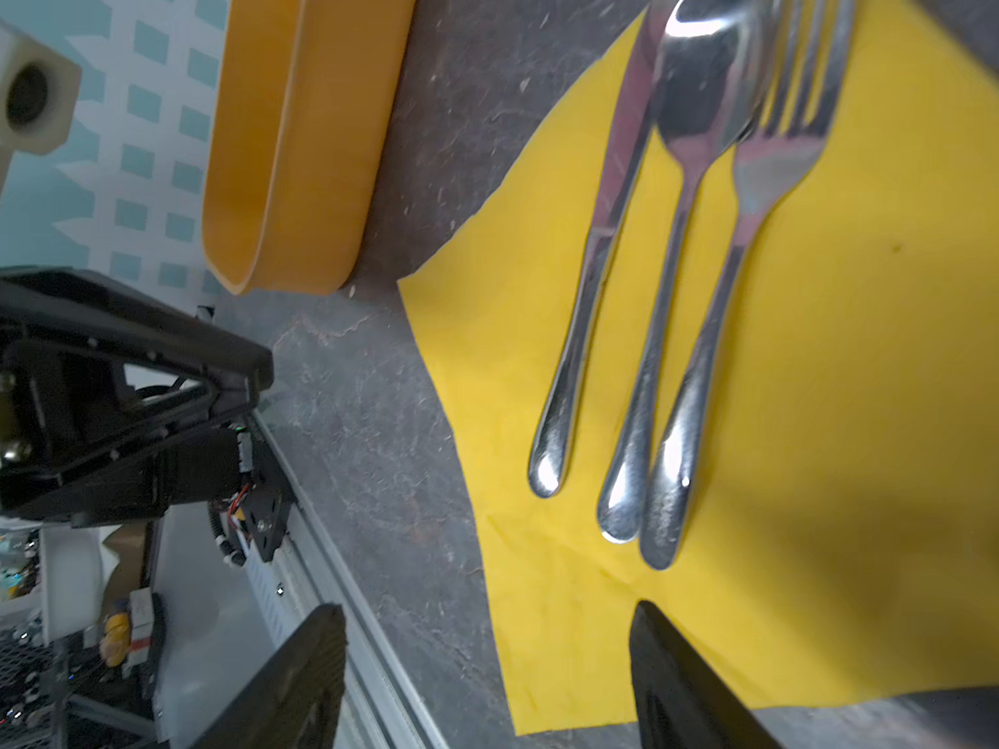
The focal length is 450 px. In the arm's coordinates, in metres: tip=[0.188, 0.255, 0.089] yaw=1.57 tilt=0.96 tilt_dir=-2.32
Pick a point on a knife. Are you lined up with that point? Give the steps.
Knife: at (631, 117)
Going straight down, the gripper lands at: (645, 565)
Error right in the image ≈ 0.004 m
Error up in the image ≈ 0.145 m
Image right, in the arm's axes = (cos(yaw), sin(yaw)) = (cos(1.57), sin(1.57)) = (0.001, 1.000)
Image up, in the arm's axes = (-sin(yaw), cos(yaw)) = (-1.000, 0.001)
Move = error right * image right + error up * image up = 0.004 * (0.001, 1.000) + 0.145 * (-1.000, 0.001) = (-0.145, 0.004) m
Target = tip + move = (0.188, 0.255) + (-0.145, 0.004) = (0.043, 0.259) m
Distance to move = sqrt((-0.145)^2 + 0.004^2) = 0.145 m
Lined up (within 0.02 m)? 0.145 >= 0.02, so no
